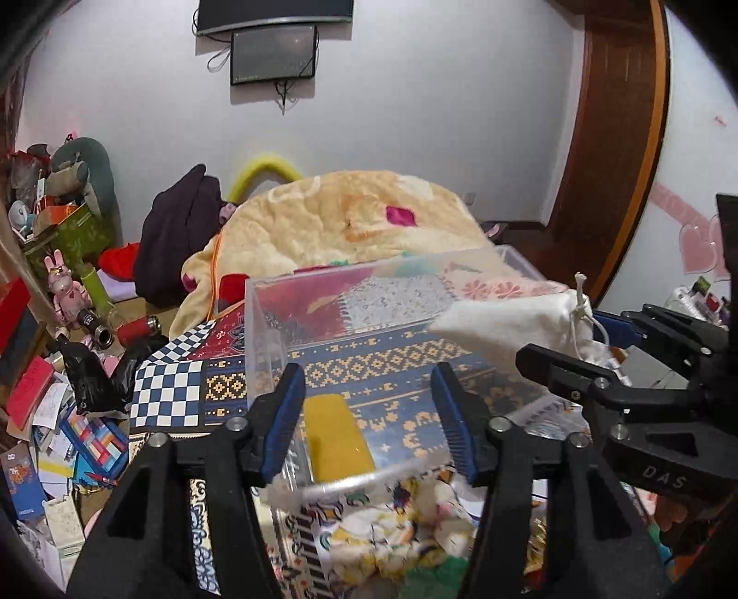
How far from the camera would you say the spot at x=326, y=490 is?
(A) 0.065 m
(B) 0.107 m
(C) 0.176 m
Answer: (B) 0.107 m
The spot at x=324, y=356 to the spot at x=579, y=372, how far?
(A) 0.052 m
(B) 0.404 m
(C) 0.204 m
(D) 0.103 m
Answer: (C) 0.204 m
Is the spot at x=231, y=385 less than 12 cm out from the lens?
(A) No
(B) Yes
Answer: (A) No
